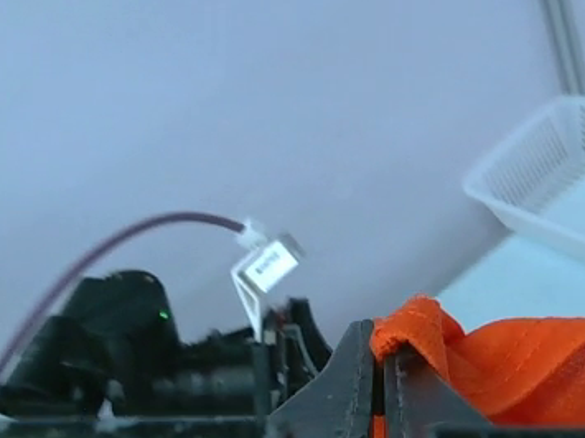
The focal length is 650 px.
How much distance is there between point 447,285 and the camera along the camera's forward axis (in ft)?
3.298

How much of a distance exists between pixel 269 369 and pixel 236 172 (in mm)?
424

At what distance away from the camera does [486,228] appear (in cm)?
106.5

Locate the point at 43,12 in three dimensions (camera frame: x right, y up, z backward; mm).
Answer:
(-251, 210, -694)

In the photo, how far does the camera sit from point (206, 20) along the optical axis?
0.757 metres

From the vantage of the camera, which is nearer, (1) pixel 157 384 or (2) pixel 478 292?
(1) pixel 157 384

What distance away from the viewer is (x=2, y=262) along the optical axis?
2.523ft

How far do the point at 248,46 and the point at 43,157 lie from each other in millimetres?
263

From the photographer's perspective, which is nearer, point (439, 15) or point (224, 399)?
point (224, 399)

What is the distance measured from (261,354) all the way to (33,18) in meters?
0.450

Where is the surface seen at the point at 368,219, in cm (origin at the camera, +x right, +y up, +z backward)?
(11.4, -0.3, -95.4)

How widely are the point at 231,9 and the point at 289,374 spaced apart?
0.477 metres

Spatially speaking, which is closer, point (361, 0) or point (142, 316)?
point (142, 316)

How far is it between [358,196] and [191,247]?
0.248 meters

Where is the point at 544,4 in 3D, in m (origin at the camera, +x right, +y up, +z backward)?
(0.380, 0.326, -0.932)

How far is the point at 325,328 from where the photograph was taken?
3.279 ft

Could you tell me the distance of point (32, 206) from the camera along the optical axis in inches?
29.95

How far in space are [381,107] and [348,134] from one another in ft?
0.199

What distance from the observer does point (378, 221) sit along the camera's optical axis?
0.963 metres

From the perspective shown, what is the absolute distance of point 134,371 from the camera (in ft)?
1.417

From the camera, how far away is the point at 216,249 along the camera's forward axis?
869 millimetres
